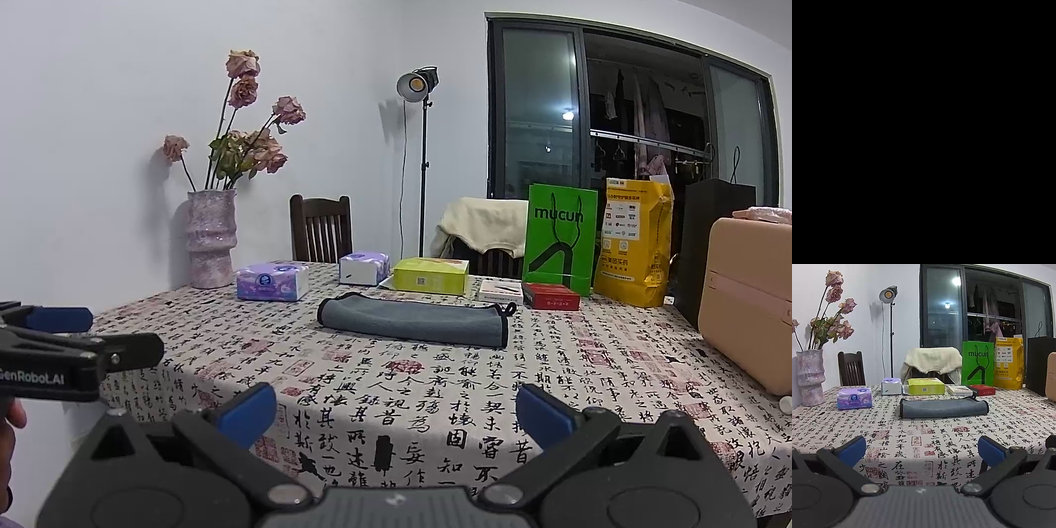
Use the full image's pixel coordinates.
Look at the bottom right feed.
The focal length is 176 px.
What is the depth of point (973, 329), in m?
3.335
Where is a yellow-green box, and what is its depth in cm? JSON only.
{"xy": [926, 386], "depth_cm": 84.6}
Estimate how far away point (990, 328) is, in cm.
322.7
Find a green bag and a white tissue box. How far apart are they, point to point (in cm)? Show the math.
Green bag: pixel (977, 367), depth ≈ 96.8 cm
White tissue box: pixel (891, 386), depth ≈ 84.3 cm
Offset across the image ≈ 48.4 cm
Depth offset = 96.8 - 84.3 = 12.5 cm
Distance = sqrt(offset across the image^2 + depth offset^2) = sqrt(48.4^2 + 12.5^2) = 50.0 cm
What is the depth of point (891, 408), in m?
0.655
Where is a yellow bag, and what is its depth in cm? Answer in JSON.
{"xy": [1009, 363], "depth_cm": 94.5}
